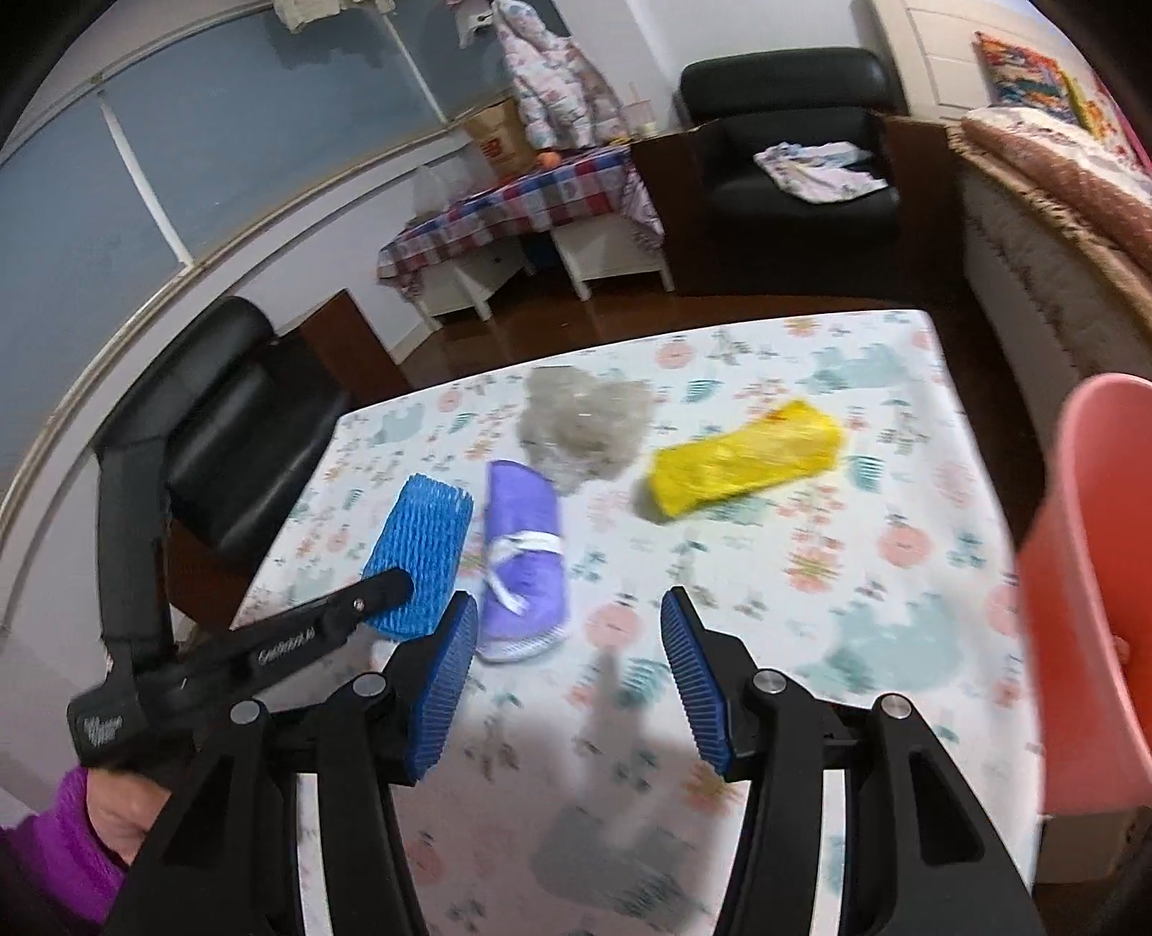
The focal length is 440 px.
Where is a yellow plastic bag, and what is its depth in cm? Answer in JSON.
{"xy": [798, 440], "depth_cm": 17.4}
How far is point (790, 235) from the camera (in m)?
0.937
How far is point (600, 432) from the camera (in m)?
0.220
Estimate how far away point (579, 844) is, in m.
0.121
